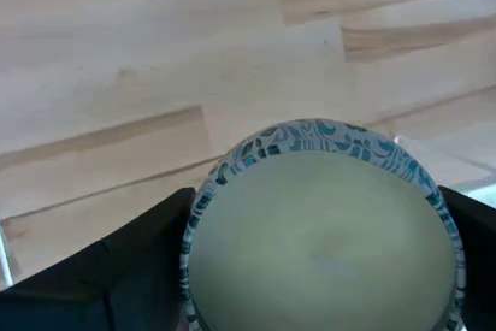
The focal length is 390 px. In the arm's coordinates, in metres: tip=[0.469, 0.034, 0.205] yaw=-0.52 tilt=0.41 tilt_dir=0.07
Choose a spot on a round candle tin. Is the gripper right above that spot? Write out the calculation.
Round candle tin: at (322, 259)
Spot straight below the gripper: (320, 210)
Offset right in the picture: about -0.009 m
Offset up in the picture: about -0.004 m
Picture right, in the arm's axes = (cos(yaw), sin(yaw)) = (cos(-0.52), sin(-0.52)) = (0.868, -0.497)
Picture up, in the arm's axes = (-sin(yaw), cos(yaw)) = (0.497, 0.868)
Move = offset right * picture right + offset up * picture up = -0.009 * (0.868, -0.497) + (-0.004) * (0.497, 0.868) = (-0.010, 0.001) m
Goal = tip + move = (0.469, 0.034) + (-0.010, 0.001) = (0.459, 0.035) m
Distance to move = sqrt((-0.010)^2 + 0.001^2) = 0.010 m
Lined up (within 0.02 m)? 0.010 < 0.02, so yes
